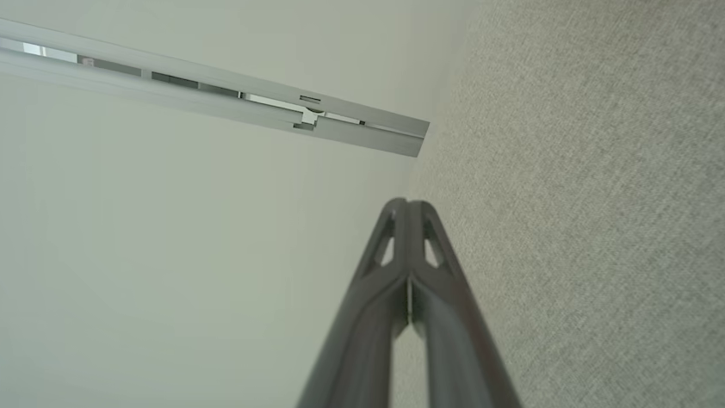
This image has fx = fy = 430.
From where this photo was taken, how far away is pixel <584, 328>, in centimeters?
About 17.5 cm.

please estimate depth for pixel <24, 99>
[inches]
About 24.6 in.

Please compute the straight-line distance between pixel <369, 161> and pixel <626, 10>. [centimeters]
About 62.7 cm.

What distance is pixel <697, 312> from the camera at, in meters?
About 0.130 m.

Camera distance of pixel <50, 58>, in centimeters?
About 60.6 cm.

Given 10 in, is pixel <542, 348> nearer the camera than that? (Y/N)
Y.

